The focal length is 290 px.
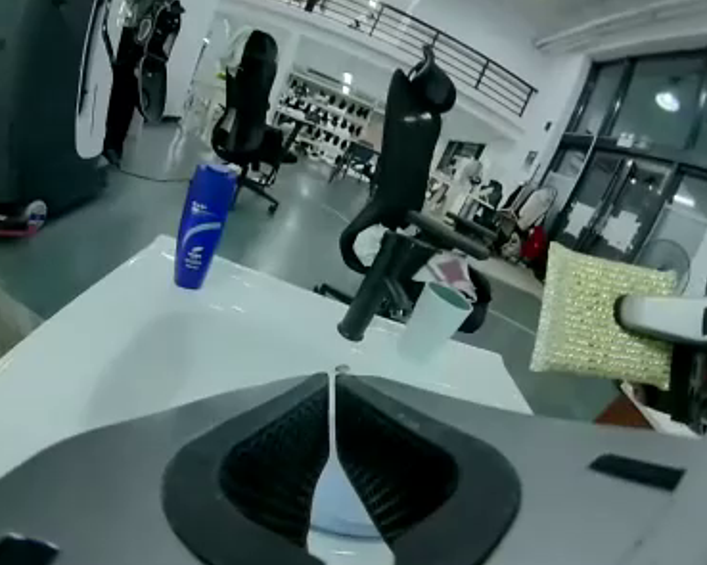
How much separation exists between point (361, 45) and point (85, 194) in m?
5.148

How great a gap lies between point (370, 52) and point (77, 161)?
5144 mm

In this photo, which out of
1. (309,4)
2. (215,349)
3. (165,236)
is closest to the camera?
(215,349)

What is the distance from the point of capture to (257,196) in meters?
2.135

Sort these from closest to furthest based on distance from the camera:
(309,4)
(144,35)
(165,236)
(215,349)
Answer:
(215,349) → (165,236) → (144,35) → (309,4)

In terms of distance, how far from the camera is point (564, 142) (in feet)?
13.911

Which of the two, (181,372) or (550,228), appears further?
(550,228)

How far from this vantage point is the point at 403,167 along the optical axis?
896mm

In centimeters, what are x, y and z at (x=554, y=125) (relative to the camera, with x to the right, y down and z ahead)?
(371.4, -268.0, 421.3)

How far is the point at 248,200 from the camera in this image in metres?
2.001

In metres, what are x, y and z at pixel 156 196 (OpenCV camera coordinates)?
(-1.181, -0.489, 1.445)

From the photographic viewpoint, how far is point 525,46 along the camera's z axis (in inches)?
163.90

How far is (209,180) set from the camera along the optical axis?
0.299 meters

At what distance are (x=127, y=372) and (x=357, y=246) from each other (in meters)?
0.679

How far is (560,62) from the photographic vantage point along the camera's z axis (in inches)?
160.41

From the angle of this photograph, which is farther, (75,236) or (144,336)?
(75,236)

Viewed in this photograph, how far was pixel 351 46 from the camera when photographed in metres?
4.122

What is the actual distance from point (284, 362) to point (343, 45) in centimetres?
569.5

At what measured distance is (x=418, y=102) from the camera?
888mm

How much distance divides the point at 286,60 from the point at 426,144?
191.86 inches

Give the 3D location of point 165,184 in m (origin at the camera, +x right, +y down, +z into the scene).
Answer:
(-1.244, -0.621, 1.606)

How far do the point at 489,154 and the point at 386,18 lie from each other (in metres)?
3.378

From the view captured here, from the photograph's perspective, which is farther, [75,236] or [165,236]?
[75,236]
